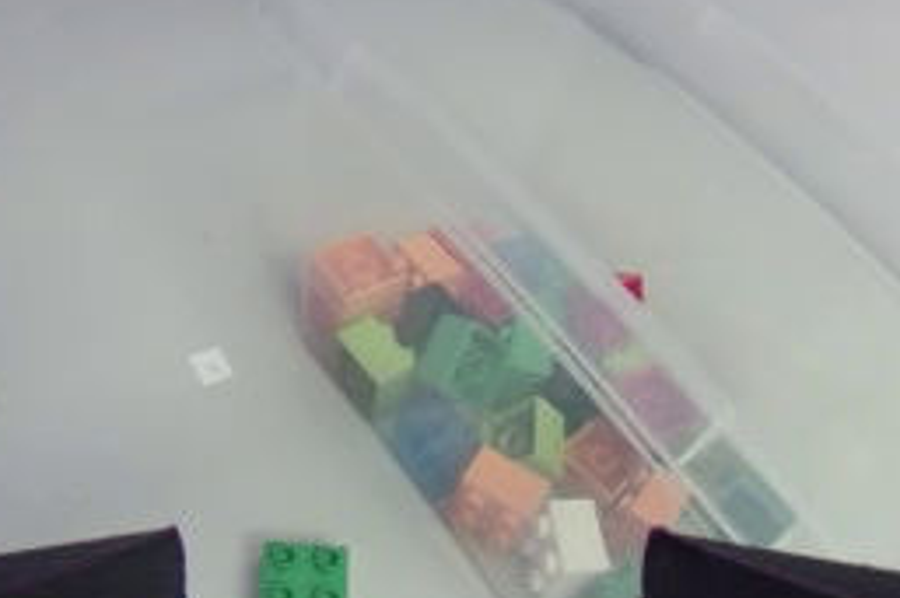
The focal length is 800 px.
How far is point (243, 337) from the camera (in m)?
0.369
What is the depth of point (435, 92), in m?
0.332
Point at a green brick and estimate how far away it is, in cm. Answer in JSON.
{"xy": [306, 589], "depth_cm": 27.5}
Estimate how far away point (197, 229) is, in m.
0.409
